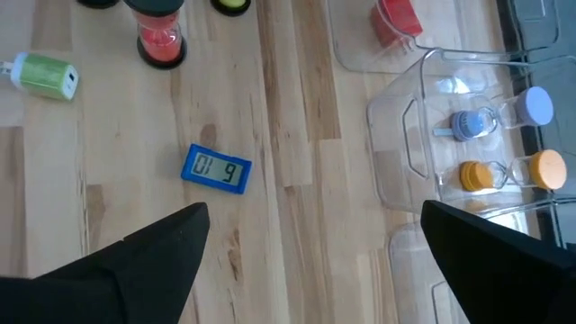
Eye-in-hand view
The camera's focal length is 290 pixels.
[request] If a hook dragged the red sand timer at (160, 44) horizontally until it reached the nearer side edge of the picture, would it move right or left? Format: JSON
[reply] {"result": "left"}
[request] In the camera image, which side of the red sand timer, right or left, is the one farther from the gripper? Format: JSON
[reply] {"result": "left"}
